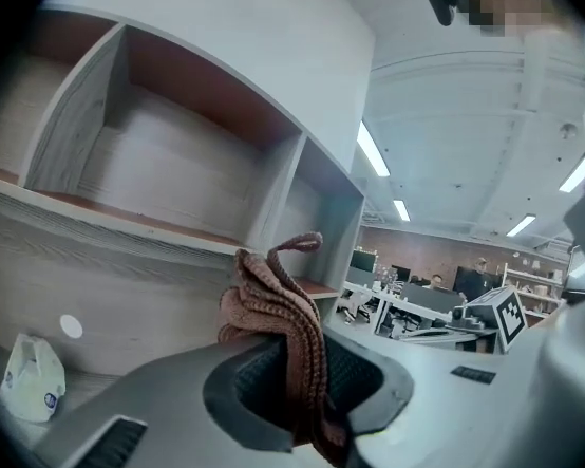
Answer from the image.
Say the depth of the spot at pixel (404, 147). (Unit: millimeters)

about 1933 mm

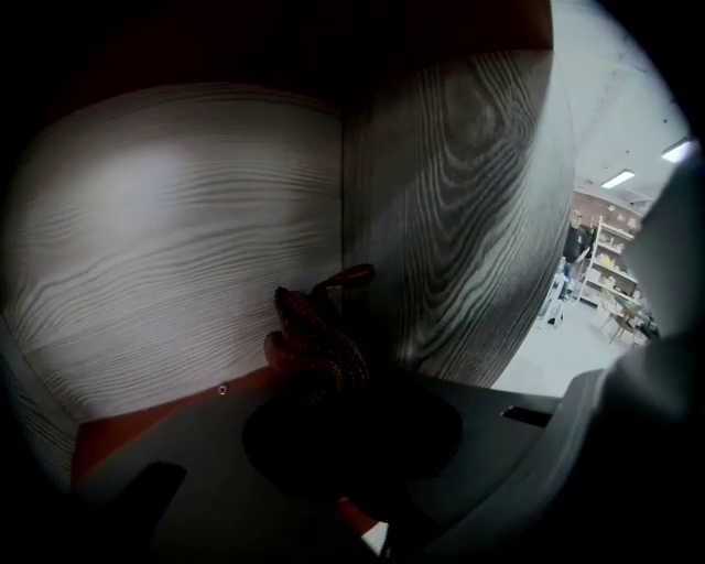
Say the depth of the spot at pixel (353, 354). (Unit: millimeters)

about 87 mm

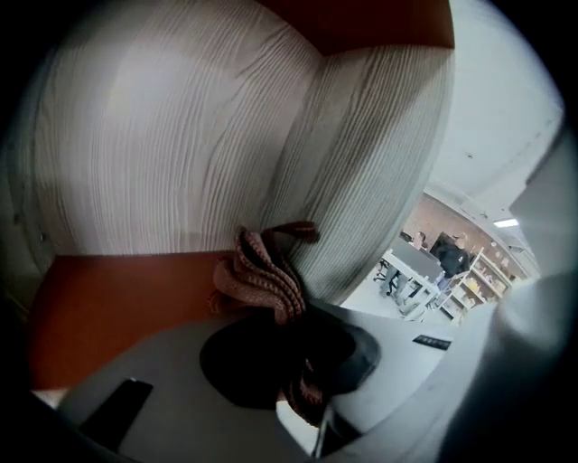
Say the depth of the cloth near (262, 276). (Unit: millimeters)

about 91 mm

